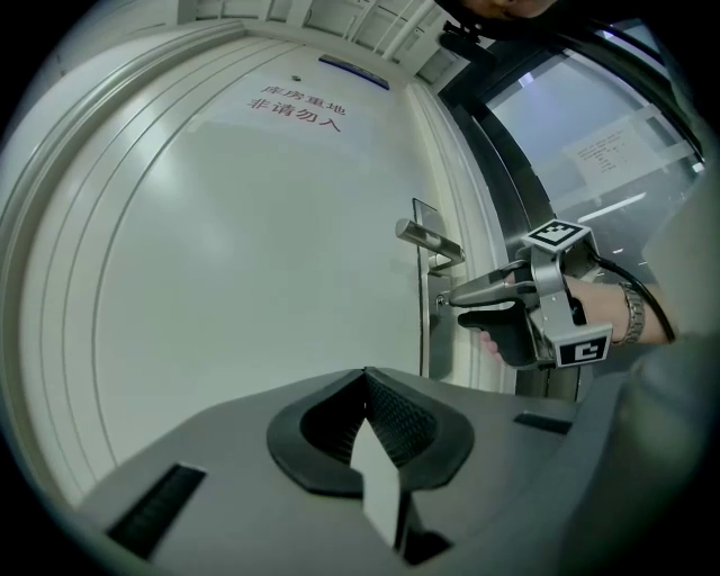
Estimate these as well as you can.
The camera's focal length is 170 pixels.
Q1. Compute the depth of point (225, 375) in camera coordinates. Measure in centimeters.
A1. ~12.8 centimeters.

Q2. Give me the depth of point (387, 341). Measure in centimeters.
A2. ~21.5 centimeters.

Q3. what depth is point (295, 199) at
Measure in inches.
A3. ~7.6 inches.

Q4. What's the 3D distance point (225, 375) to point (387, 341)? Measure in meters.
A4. ~0.188 meters.

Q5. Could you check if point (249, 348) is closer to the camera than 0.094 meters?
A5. No.

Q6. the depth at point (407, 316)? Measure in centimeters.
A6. ~23.8 centimeters.

